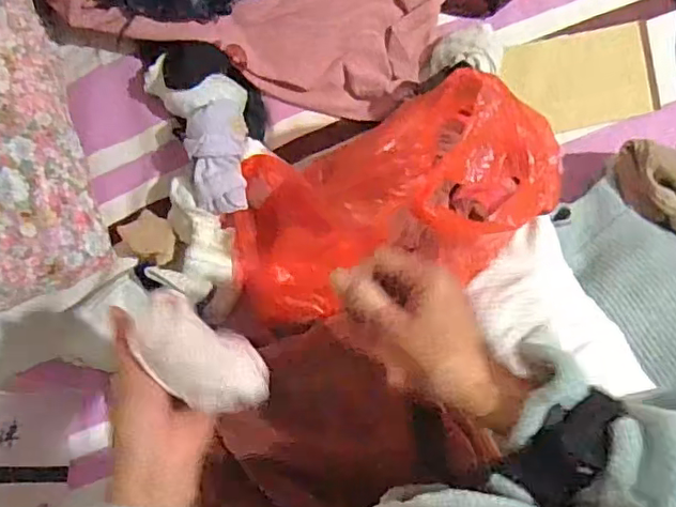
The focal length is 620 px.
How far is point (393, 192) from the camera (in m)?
0.494
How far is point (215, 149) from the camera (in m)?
0.592
